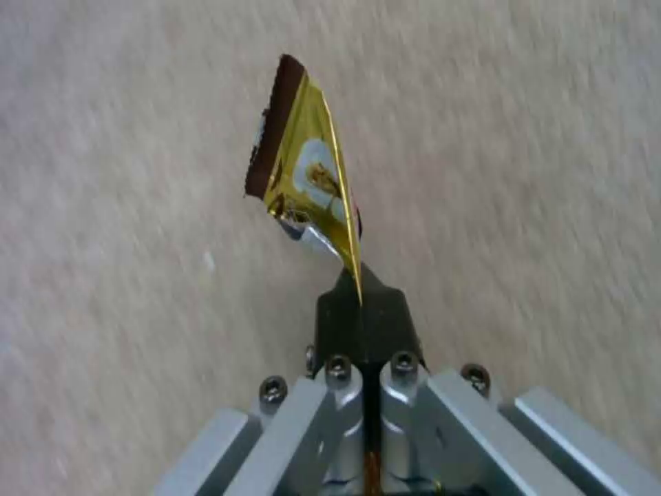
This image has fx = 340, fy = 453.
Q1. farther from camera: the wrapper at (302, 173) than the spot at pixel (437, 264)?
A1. No.

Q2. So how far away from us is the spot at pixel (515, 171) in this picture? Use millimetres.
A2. 154

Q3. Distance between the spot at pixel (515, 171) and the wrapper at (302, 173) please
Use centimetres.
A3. 10

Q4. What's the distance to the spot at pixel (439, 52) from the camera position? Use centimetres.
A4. 18

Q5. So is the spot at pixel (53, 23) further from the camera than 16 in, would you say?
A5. No.

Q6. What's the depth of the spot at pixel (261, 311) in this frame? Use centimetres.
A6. 14

